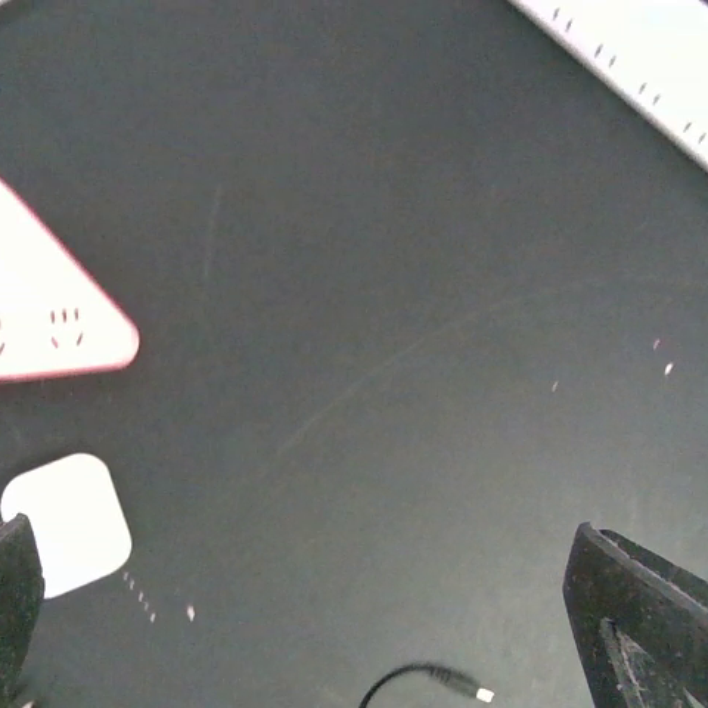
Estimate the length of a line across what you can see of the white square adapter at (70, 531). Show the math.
True size ≈ 6.8 cm
Endpoints: (43, 464), (91, 581)
Apparent size = √((91 − 43)² + (581 − 464)²) = 126 px
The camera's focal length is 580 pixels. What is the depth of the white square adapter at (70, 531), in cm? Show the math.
Distance from the camera = focal length × true size / apparent size = 580 × 6.8 / 126 = 31.3 cm
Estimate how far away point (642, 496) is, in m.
0.352
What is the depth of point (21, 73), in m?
0.396
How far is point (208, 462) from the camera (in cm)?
33.8
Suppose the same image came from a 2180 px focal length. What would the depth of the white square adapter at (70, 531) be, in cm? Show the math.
Distance from the camera = focal length × true size / apparent size = 2180 × 6.8 / 126 = 117.7 cm
